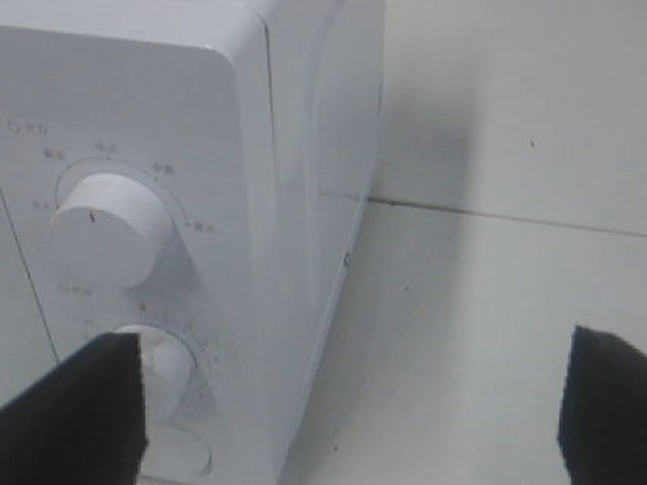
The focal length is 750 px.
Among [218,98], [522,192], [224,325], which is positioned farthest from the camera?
[522,192]

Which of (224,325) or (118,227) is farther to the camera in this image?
(224,325)

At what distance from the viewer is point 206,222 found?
0.264 m

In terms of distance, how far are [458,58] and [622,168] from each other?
21.2 cm

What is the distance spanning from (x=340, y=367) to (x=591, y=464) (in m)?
0.344

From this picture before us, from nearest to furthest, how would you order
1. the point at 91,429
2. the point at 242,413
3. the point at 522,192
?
1. the point at 91,429
2. the point at 242,413
3. the point at 522,192

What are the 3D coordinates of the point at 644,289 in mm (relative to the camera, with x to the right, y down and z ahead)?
(210, 31, 493)

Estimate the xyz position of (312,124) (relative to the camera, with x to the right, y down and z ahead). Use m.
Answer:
(-0.005, -0.052, 0.332)

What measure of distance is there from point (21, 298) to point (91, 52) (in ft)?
0.419

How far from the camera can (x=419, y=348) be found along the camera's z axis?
46.0 cm

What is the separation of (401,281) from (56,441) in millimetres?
420

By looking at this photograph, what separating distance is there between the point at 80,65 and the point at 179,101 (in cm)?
3.2

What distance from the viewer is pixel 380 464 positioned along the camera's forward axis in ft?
1.321

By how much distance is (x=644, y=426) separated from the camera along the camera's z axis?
0.093 meters

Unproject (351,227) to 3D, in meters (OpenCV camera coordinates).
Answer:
(0.018, -0.010, 0.484)

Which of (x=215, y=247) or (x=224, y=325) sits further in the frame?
(x=224, y=325)

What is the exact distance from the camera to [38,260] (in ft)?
0.974

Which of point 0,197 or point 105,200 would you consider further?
point 0,197

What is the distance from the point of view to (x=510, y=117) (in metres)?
0.646

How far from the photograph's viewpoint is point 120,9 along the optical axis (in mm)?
238

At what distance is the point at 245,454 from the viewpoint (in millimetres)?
351

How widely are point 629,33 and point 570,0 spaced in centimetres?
9.1

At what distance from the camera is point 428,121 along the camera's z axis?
64.4 cm
